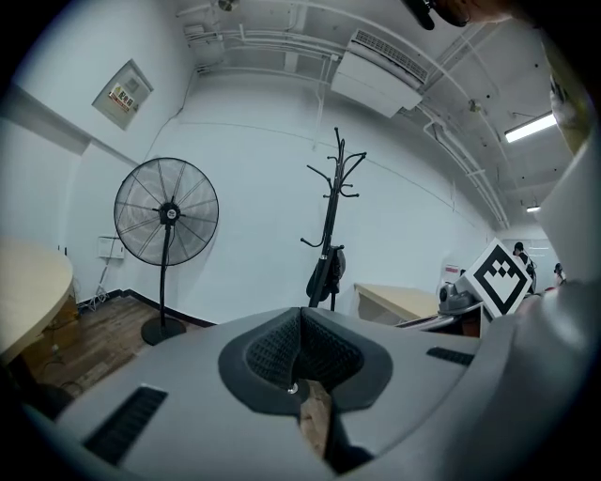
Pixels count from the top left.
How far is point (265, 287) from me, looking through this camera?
Looks like 50.5 in.

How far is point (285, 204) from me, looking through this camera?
Looks like 53.0 in.

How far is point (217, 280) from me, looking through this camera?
Looks like 47.5 in.

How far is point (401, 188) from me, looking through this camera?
Looks like 63.6 in.

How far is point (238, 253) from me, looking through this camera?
Looks like 49.4 in.

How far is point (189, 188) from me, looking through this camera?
Looks like 36.0 in.

